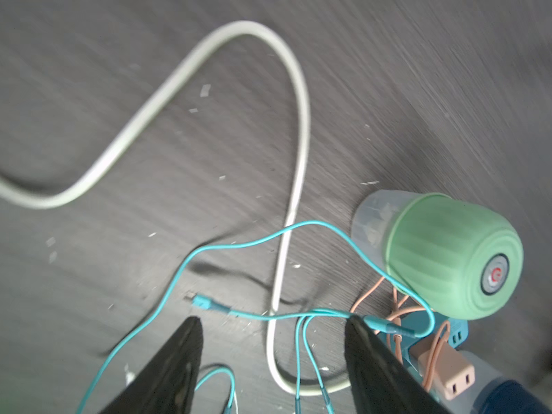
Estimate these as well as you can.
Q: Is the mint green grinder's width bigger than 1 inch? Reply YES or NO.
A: YES
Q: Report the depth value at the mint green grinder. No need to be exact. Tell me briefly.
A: 6 inches from the camera.
